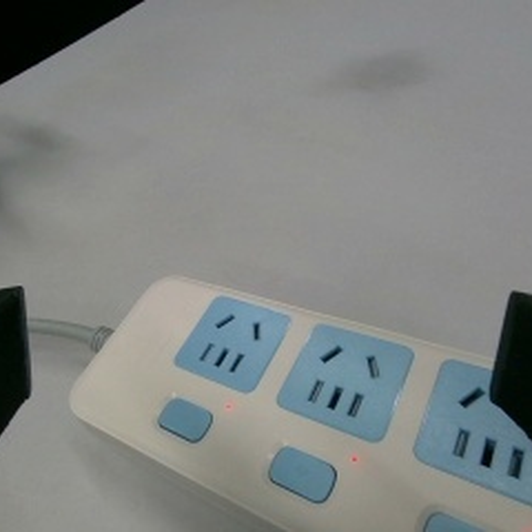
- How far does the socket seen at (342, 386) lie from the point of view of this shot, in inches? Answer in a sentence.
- Relative to the camera, the socket seen at (342, 386) sits at a depth of 5.9 inches.
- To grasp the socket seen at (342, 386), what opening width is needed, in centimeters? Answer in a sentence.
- Side to side, the width of the socket seen at (342, 386) is about 3.2 centimeters.
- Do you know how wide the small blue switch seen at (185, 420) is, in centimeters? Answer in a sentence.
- For the small blue switch seen at (185, 420), the width is 1.1 centimeters.
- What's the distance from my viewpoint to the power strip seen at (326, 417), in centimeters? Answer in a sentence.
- The power strip seen at (326, 417) has a depth from the camera of 14.4 centimeters.
